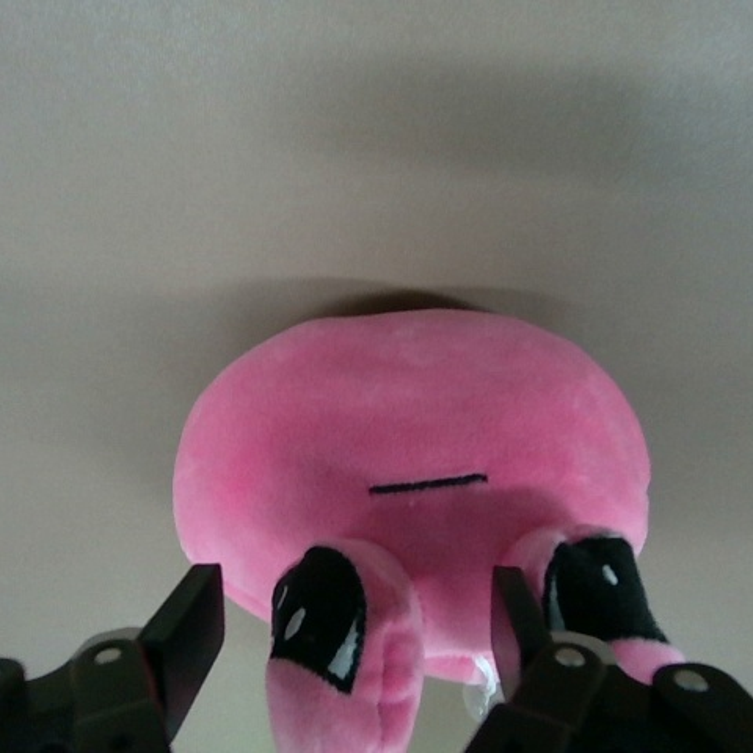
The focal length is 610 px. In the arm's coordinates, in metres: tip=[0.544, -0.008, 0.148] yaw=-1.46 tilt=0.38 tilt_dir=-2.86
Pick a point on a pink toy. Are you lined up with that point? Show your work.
Pink toy: pixel (369, 461)
Spot straight below the gripper: (355, 613)
Error right in the image ≈ 0.006 m
Error up in the image ≈ 0.027 m
Image right, in the arm's axes = (cos(yaw), sin(yaw)) = (cos(-1.46), sin(-1.46)) = (0.111, -0.994)
Image up, in the arm's axes = (-sin(yaw), cos(yaw)) = (0.994, 0.111)
Move = error right × image right + error up × image up = 0.006 × (0.111, -0.994) + 0.027 × (0.994, 0.111) = (0.028, -0.003) m
Goal = tip + move = (0.544, -0.008) + (0.028, -0.003) = (0.572, -0.011) m
Distance to move = √(0.028² + (-0.003)²) = 0.028 m
Lined up (within 0.02 m)? 0.028 ≥ 0.02, so no
